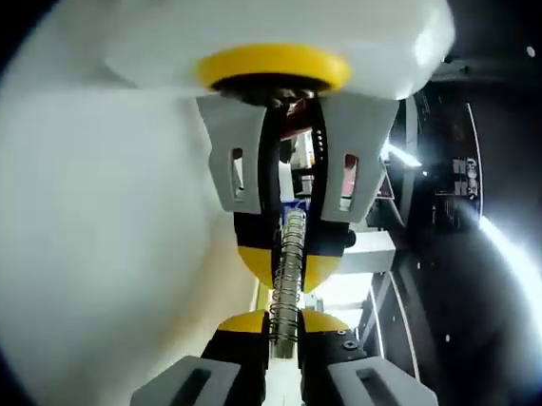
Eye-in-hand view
- closer one (pixel (404, 279), pixel (439, 170)): pixel (439, 170)
- 3D dist pixel (358, 315) to pixel (404, 279): 89 inches
- closer: pixel (316, 274) or pixel (333, 163): pixel (333, 163)
- pixel (353, 283) observed depth: 170 inches
- pixel (358, 315) camera distance: 181 inches
